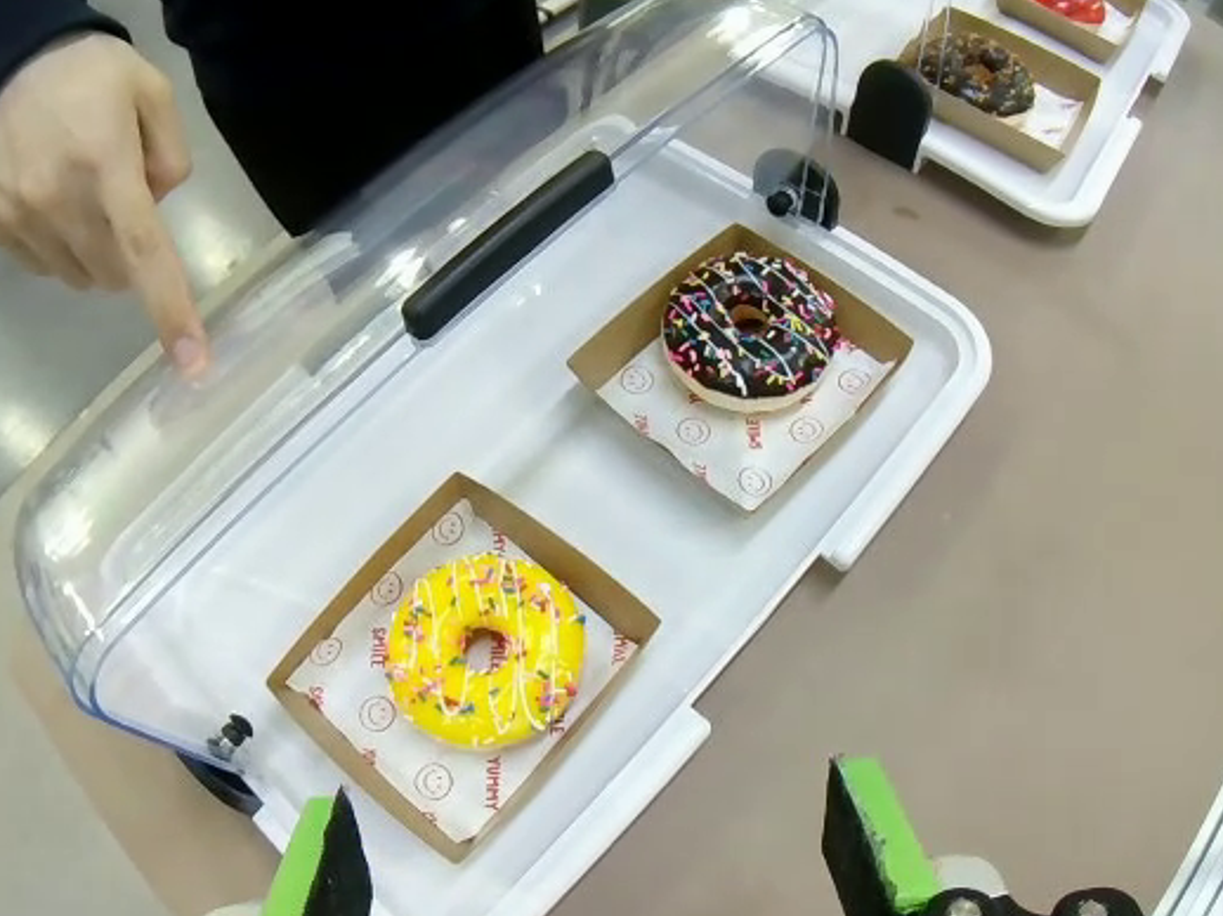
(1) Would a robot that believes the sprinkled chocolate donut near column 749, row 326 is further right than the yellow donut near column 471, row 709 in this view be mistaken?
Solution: no
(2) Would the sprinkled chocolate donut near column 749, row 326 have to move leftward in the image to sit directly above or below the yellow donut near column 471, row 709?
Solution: yes
